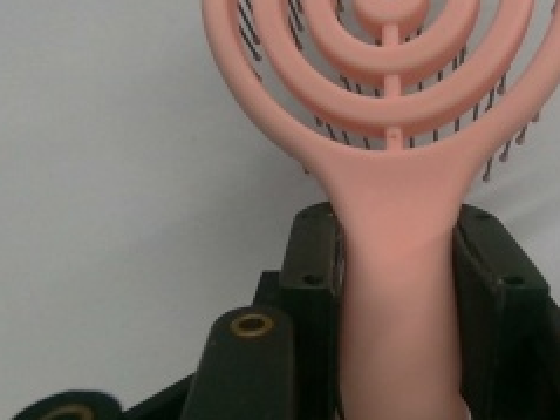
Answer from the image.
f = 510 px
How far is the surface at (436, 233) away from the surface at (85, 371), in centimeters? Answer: 10.1
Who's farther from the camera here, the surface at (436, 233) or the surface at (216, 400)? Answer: surface at (436, 233)
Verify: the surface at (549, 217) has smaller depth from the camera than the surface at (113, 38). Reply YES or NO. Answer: YES
